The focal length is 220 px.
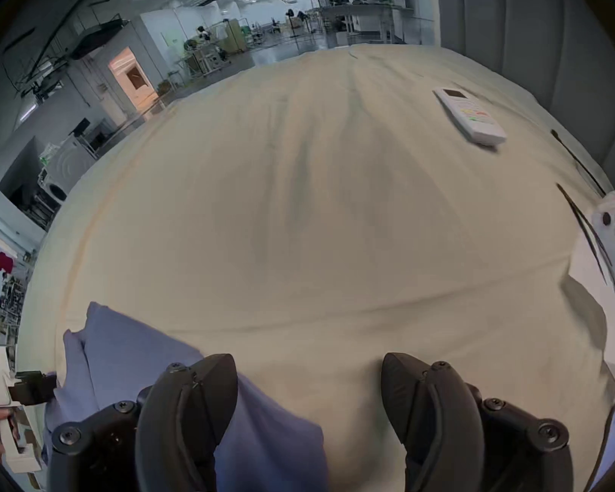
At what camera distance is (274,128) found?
22.0 centimetres

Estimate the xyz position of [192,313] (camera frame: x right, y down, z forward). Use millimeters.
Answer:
(-77, 44, 126)

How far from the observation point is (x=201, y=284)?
0.447 ft

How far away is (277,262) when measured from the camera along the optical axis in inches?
5.17

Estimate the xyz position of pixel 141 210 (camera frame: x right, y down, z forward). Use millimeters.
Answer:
(-202, -48, 211)

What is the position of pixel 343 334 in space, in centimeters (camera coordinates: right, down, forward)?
(1.8, 4.5, 10.1)

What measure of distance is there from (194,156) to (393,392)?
11.91 inches

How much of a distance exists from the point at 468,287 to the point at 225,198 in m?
0.190

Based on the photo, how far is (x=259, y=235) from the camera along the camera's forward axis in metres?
0.145

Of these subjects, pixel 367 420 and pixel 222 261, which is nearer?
pixel 367 420

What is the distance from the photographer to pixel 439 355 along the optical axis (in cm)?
8.4

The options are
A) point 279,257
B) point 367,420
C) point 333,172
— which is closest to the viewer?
point 367,420

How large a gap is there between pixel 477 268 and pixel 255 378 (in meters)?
0.140

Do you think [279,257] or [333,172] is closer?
[279,257]

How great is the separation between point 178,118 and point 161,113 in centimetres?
28.9

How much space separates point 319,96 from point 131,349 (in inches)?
13.77

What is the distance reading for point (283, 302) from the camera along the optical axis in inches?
4.63

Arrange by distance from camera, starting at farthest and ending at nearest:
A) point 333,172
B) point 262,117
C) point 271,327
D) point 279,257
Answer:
point 262,117 → point 333,172 → point 279,257 → point 271,327

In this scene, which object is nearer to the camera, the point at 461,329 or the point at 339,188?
the point at 461,329

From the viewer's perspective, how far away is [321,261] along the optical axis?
0.125m

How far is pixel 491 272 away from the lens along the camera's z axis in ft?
0.314

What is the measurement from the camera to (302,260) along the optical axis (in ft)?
0.420

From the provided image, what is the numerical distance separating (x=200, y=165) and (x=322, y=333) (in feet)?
0.734
